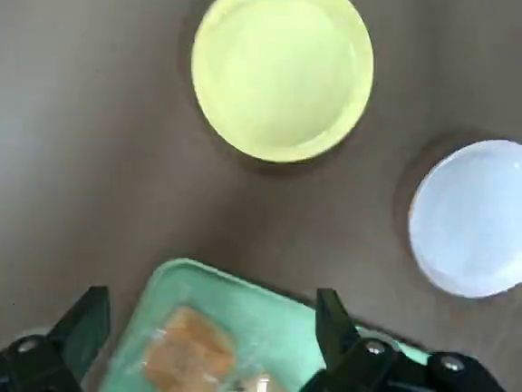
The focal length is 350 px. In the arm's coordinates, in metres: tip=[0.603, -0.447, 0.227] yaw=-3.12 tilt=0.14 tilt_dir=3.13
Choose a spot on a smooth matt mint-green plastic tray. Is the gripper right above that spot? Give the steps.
Smooth matt mint-green plastic tray: at (271, 328)
Spot straight below the gripper: (199, 199)
Offset right in the image ≈ 0.082 m
Offset up in the image ≈ -0.155 m
Image right, in the arm's axes = (cos(yaw), sin(yaw)) = (cos(-3.12), sin(-3.12)) = (-1.000, -0.022)
Image up, in the arm's axes = (-sin(yaw), cos(yaw)) = (0.022, -1.000)
Move = offset right × image right + offset up × image up = 0.082 × (-1.000, -0.022) + (-0.155) × (0.022, -1.000) = (-0.085, 0.153) m
Goal = tip + move = (0.603, -0.447) + (-0.085, 0.153) = (0.518, -0.294) m
Distance to move = √((-0.085)² + 0.153²) = 0.175 m
Lined up (within 0.02 m)? 0.175 ≥ 0.02, so no
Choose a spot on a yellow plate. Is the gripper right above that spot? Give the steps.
Yellow plate: at (283, 52)
Spot straight below the gripper: (199, 199)
Offset right in the image ≈ 0.088 m
Offset up in the image ≈ 0.153 m
Image right, in the arm's axes = (cos(yaw), sin(yaw)) = (cos(-3.12), sin(-3.12)) = (-1.000, -0.022)
Image up, in the arm's axes = (-sin(yaw), cos(yaw)) = (0.022, -1.000)
Move = offset right × image right + offset up × image up = 0.088 × (-1.000, -0.022) + 0.153 × (0.022, -1.000) = (-0.085, -0.155) m
Goal = tip + move = (0.603, -0.447) + (-0.085, -0.155) = (0.518, -0.602) m
Distance to move = √((-0.085)² + (-0.155)²) = 0.177 m
Lined up (within 0.02 m)? 0.177 ≥ 0.02, so no
